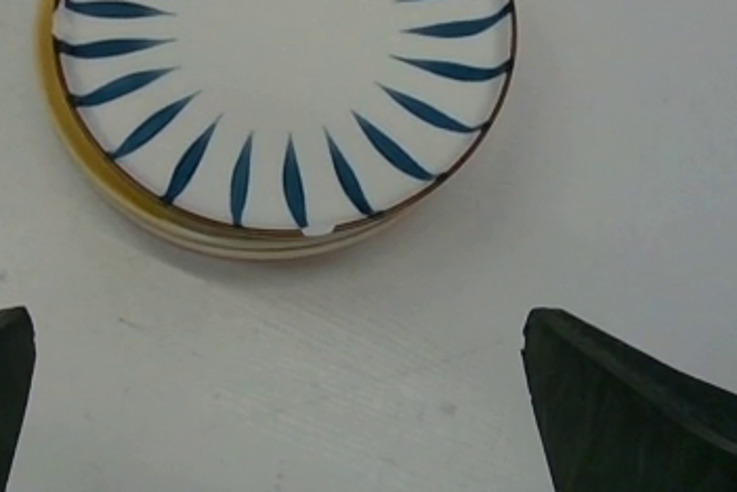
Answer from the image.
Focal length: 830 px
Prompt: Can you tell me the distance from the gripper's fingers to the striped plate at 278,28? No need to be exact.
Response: 25 cm

